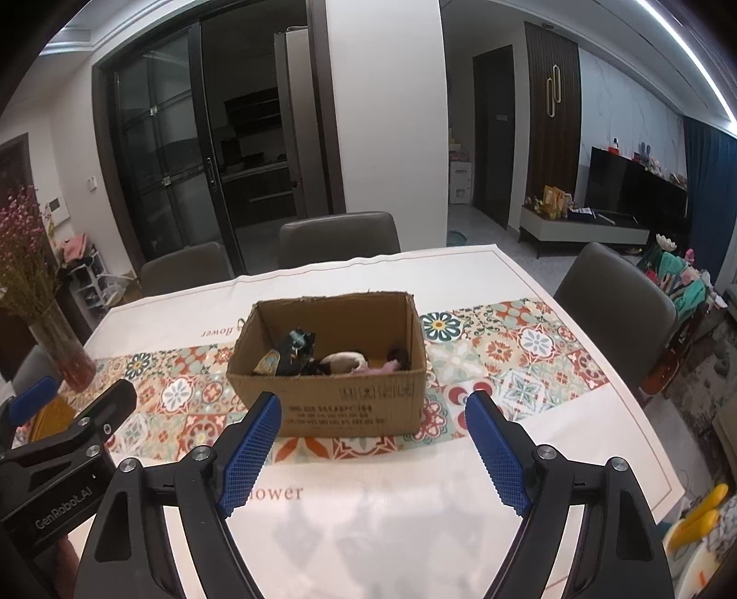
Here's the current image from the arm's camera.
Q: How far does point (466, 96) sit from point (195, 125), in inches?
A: Approximately 130.8 in.
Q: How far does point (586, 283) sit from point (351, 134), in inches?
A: Approximately 50.3 in.
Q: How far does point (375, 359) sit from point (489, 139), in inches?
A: Approximately 142.4 in.
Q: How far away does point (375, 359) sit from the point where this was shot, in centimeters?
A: I'd estimate 48.4 cm.
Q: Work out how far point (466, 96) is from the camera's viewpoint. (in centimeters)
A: 275.9 cm from the camera.
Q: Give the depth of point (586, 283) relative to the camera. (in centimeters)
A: It's about 60.6 cm away.
